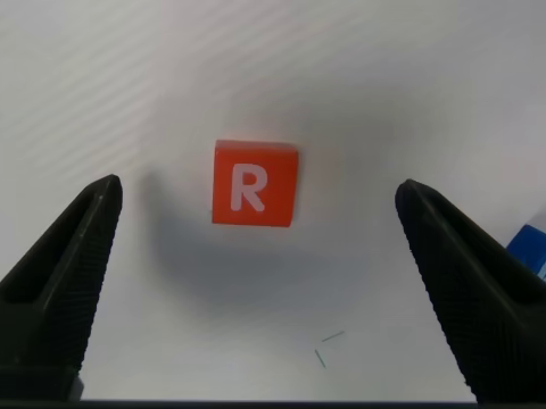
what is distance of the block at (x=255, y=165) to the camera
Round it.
It's about 13 cm away.

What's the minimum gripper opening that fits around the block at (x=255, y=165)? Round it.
I'd say 3 cm.

